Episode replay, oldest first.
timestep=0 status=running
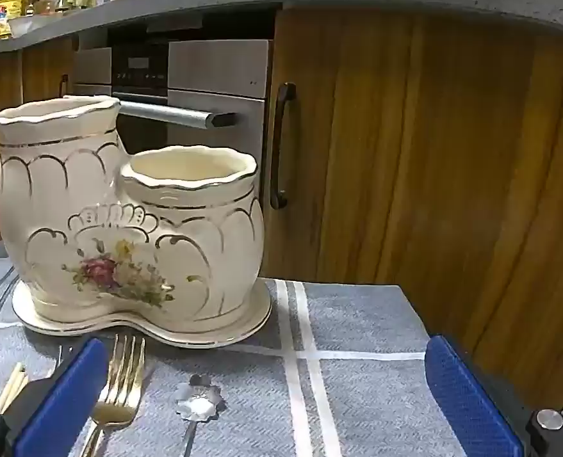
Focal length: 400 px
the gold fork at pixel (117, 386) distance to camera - 207 mm.
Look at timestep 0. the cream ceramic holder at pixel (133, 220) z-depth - 203 mm.
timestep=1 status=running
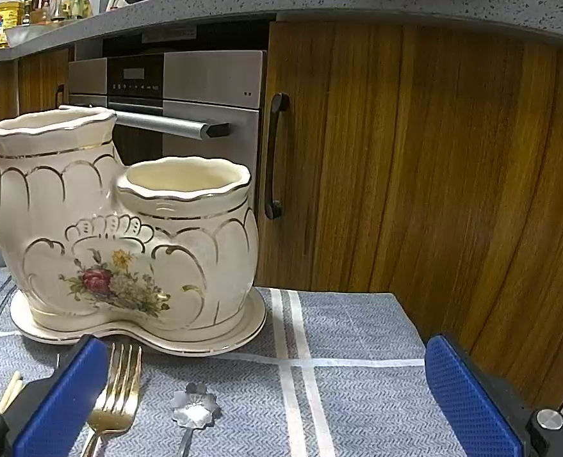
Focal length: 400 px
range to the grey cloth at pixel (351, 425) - 207 mm.
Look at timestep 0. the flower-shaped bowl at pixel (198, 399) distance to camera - 208 mm.
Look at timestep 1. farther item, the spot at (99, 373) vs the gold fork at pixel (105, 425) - The gold fork at pixel (105, 425).
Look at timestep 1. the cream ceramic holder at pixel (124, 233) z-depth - 206 mm.
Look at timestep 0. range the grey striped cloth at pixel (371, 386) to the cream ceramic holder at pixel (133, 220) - 174 mm.
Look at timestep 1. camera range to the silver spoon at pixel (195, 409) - 207 mm.
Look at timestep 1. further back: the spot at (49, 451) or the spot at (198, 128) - The spot at (198, 128).
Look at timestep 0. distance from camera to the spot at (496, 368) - 364 mm.
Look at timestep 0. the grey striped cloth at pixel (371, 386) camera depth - 230 mm.
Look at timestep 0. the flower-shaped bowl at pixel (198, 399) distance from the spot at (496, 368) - 327 mm.
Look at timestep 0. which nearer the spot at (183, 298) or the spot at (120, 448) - The spot at (120, 448).
